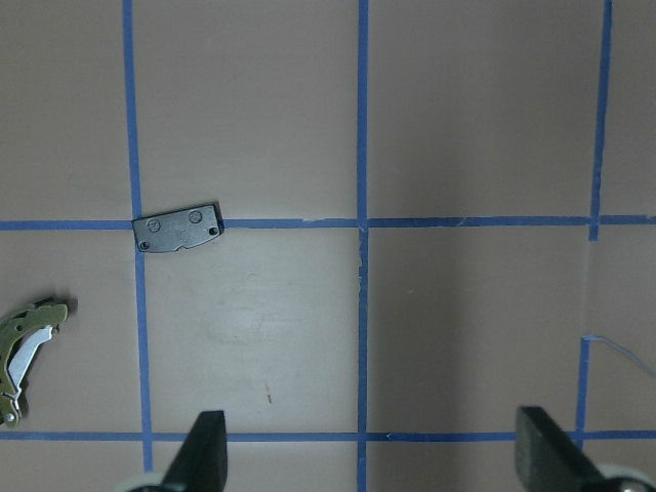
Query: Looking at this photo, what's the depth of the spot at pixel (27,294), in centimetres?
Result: 50.9 cm
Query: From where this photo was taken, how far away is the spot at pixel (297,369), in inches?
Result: 20.4 in
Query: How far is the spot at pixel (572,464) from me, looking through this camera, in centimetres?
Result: 11.2 cm
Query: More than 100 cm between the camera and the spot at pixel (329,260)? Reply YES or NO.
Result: NO
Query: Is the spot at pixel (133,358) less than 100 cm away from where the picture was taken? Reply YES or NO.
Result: YES
